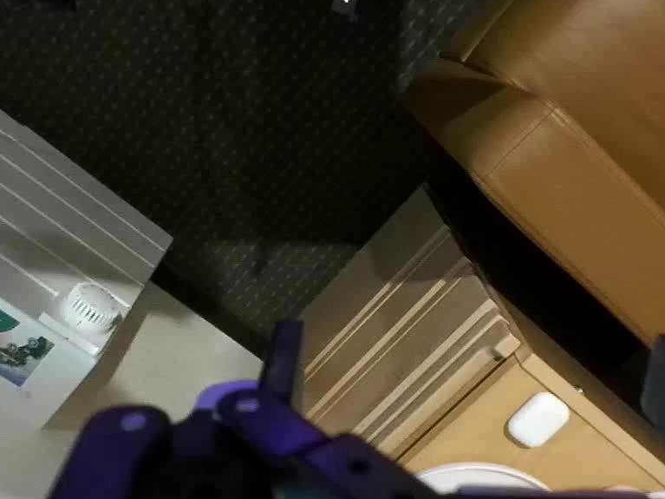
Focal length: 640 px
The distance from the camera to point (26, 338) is 76.1cm.
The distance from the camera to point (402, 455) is 69.7cm.
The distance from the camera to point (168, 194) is 138.1cm.
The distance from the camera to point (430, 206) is 114.4cm.
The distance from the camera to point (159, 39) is 127.3cm.
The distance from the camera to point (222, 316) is 144.1cm.
